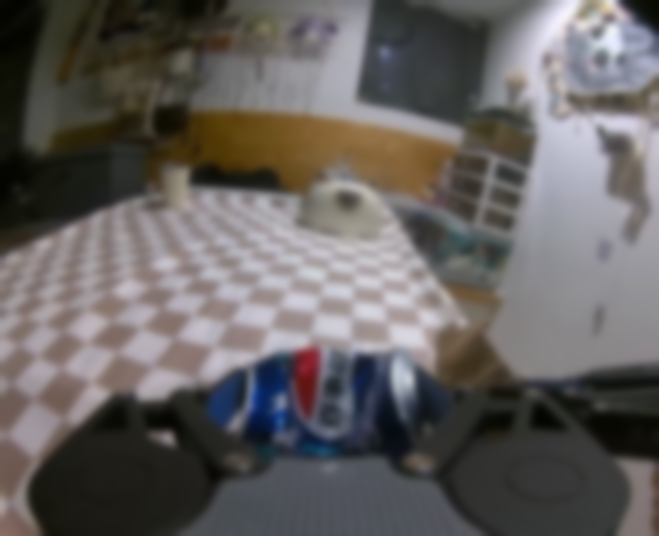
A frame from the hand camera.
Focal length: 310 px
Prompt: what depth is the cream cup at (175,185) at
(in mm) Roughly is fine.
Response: 605 millimeters

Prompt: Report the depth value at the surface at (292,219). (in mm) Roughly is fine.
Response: 635 millimeters

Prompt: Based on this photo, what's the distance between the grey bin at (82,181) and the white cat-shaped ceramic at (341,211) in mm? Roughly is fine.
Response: 1414 millimeters

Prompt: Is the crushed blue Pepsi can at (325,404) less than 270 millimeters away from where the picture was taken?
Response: yes

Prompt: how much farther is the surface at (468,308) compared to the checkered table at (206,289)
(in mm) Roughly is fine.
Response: 818 millimeters

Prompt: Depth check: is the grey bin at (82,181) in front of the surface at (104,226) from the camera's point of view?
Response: no

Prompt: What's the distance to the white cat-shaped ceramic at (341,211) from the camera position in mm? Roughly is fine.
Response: 565 millimeters

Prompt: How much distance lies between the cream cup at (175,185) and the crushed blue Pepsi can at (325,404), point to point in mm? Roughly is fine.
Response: 673 millimeters

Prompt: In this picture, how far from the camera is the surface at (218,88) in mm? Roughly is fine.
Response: 1243 millimeters

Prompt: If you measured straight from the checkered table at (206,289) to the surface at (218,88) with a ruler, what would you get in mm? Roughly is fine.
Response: 1495 millimeters

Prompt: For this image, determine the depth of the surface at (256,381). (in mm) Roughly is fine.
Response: 121 millimeters

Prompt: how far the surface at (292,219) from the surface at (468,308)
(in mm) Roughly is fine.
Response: 836 millimeters

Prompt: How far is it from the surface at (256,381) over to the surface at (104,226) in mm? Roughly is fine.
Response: 576 millimeters

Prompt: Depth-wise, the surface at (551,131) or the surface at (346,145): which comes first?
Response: the surface at (551,131)

